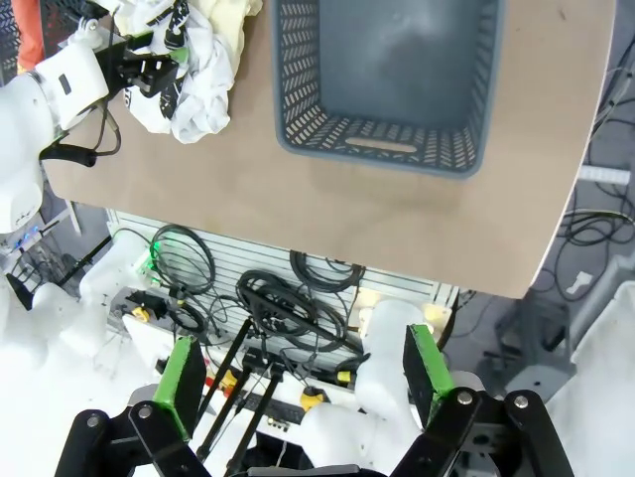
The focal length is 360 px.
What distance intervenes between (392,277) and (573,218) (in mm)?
1050

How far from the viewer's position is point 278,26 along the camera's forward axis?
318 mm

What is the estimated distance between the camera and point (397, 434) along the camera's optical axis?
613mm

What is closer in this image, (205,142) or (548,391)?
(205,142)

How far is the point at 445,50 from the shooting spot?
1.234 ft

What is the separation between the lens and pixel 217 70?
42.5 cm

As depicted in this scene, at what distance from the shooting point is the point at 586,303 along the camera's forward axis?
1445 millimetres

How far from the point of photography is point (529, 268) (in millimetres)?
516

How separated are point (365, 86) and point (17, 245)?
3.306 m

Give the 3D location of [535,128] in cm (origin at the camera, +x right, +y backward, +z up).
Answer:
(28.4, -39.3, 15.5)

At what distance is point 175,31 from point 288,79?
0.582 feet

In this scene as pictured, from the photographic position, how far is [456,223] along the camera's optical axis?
1.700 ft

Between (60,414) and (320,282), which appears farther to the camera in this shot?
(60,414)

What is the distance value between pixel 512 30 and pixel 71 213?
2946 mm

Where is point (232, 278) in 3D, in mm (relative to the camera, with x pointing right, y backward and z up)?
(-240, -1003, -88)

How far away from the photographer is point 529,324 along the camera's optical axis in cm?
145.6

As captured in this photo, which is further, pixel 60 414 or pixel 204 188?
pixel 60 414

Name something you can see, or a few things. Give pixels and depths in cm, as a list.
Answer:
- white garment [193, 79]: 44.4 cm
